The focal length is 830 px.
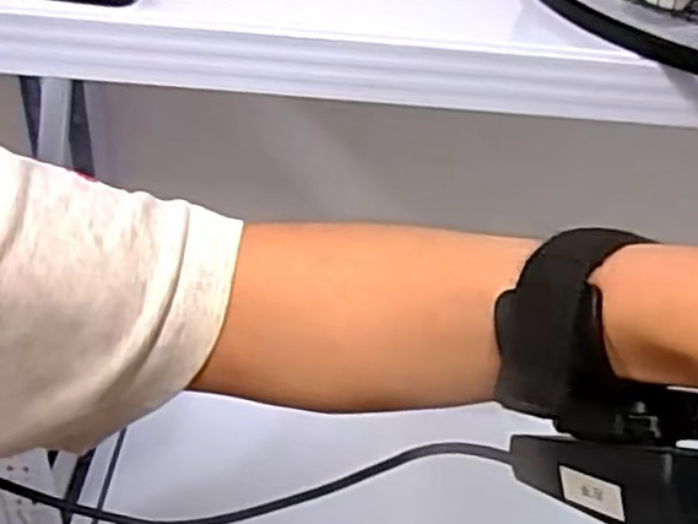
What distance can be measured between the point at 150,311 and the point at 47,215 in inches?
1.98

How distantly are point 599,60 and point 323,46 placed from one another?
0.209 meters

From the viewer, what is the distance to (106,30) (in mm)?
635

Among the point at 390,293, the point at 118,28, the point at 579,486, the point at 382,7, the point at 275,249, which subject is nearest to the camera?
the point at 579,486

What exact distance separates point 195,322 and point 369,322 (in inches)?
2.96

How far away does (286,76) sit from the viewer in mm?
651

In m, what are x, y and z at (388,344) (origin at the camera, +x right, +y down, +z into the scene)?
(0.014, 0.029, 0.289)

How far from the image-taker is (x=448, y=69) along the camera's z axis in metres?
0.644

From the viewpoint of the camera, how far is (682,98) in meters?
0.656

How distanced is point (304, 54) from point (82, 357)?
0.382m

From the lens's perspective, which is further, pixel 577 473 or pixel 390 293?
pixel 390 293

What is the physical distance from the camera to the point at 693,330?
0.203m

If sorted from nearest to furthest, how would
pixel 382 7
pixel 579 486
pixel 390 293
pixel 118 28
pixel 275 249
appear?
1. pixel 579 486
2. pixel 390 293
3. pixel 275 249
4. pixel 118 28
5. pixel 382 7

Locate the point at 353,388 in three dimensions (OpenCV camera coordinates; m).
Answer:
(0.002, 0.048, 0.308)

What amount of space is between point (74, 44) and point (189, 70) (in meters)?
0.087

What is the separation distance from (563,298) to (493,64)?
44.0cm

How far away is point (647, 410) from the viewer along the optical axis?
24.3 cm

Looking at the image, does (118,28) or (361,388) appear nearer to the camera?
(361,388)

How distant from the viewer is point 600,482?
0.825ft

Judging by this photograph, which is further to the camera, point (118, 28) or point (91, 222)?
point (118, 28)

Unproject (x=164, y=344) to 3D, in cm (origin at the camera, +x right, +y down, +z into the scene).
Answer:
(-7.2, 3.2, 32.3)

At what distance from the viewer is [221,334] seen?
0.329 meters

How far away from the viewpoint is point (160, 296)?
315 mm
